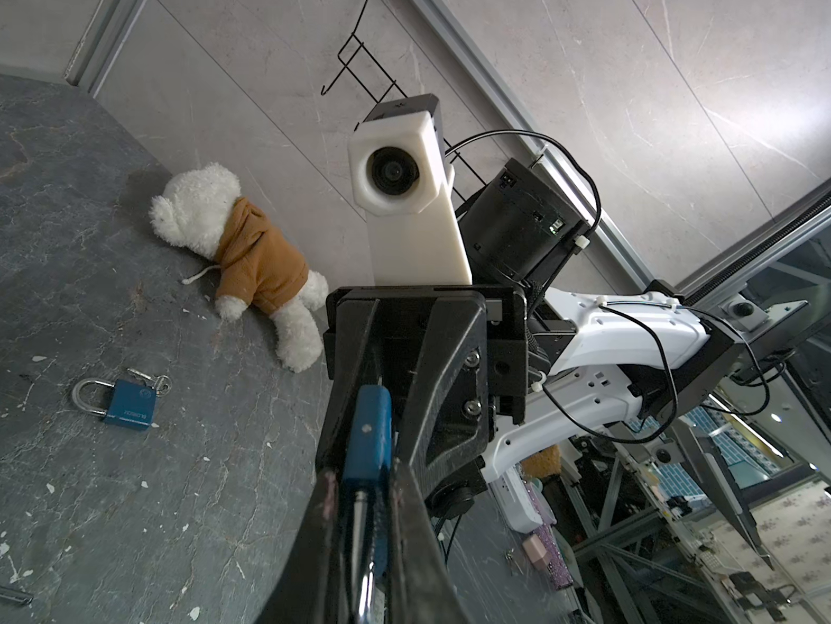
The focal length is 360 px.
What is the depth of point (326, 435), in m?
0.12
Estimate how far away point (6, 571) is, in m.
0.21
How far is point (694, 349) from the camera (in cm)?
35.0
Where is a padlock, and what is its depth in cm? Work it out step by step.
Location: (132, 404)
Opposite edges: (119, 379), (120, 425)
Apparent size = √((120 - 119)² + (425 - 379)²) = 46 px
Real size ≈ 3.8 cm
Distance = focal length · real size / apparent size = 360 · 3.8 / 46 = 29.7 cm
